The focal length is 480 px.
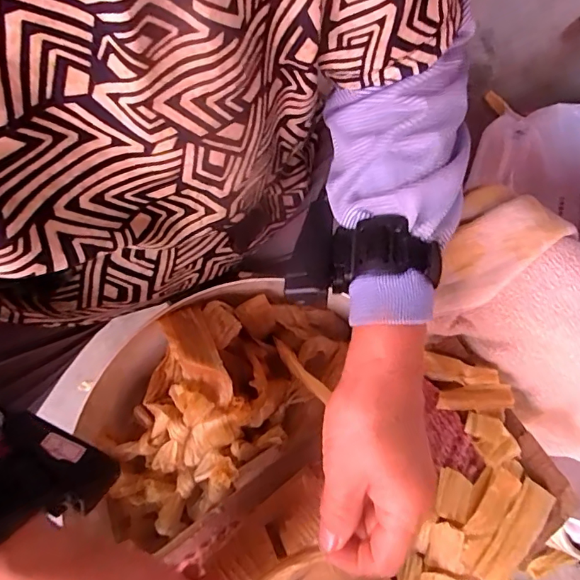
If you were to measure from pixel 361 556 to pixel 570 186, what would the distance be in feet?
1.92

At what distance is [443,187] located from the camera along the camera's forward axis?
0.903 ft

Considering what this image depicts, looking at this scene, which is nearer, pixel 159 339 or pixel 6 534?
pixel 6 534

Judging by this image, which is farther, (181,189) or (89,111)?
(181,189)

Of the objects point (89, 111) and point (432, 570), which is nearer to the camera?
point (89, 111)

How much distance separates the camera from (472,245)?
34.4cm

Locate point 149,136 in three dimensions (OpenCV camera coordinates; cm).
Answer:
(-6.9, -7.9, 24.6)

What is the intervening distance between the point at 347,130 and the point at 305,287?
10.6 centimetres

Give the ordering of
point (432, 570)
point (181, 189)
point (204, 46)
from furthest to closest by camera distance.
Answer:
point (432, 570) → point (181, 189) → point (204, 46)

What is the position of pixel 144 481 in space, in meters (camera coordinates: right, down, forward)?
(-0.117, 0.157, 0.425)

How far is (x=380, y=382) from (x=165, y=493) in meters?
0.24

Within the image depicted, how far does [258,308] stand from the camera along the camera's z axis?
43.7cm

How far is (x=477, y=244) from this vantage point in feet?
1.12

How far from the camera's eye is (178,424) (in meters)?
0.41

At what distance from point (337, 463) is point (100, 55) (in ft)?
0.76

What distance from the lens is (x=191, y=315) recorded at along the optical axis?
0.41 m

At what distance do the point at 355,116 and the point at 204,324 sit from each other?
0.21 metres

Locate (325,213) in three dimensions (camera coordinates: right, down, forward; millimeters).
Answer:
(26, -53, 319)

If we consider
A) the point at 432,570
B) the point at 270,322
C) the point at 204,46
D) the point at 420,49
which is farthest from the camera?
the point at 270,322

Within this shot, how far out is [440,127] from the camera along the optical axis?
0.900 feet

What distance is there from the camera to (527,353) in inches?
13.76

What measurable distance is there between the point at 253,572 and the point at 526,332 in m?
0.25

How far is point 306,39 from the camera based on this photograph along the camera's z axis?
0.782 ft
